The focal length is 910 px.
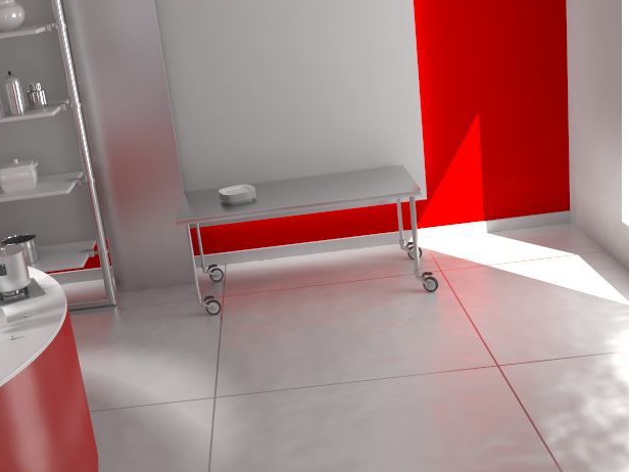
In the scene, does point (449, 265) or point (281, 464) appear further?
point (449, 265)

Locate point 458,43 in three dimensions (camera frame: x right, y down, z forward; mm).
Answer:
(1011, -1356, 6526)

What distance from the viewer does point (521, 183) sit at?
6.86 m

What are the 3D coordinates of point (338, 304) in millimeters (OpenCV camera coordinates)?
(152, 445, 5868)

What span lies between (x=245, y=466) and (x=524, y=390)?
144cm

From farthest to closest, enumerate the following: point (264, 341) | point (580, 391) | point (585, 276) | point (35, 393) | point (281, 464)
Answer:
point (585, 276) → point (264, 341) → point (580, 391) → point (281, 464) → point (35, 393)

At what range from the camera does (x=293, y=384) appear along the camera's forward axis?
485 cm

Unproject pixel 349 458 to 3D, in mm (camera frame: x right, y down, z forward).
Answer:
(158, 1004, 4103)

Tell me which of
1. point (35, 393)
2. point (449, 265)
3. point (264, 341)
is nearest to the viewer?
point (35, 393)

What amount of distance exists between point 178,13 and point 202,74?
0.43 m

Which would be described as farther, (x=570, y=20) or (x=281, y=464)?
(x=570, y=20)

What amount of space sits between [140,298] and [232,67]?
5.69 ft

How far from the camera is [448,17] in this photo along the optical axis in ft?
21.2

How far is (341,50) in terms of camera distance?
20.3 feet

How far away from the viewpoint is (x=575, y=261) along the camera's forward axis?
244 inches

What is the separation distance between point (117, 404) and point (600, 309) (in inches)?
111

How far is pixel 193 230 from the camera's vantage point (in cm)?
680

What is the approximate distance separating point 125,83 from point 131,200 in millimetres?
822

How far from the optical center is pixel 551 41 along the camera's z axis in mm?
6567

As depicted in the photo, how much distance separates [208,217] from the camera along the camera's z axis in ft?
18.6

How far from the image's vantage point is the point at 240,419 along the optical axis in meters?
4.54

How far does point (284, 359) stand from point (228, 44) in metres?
2.25

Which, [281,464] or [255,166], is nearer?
[281,464]
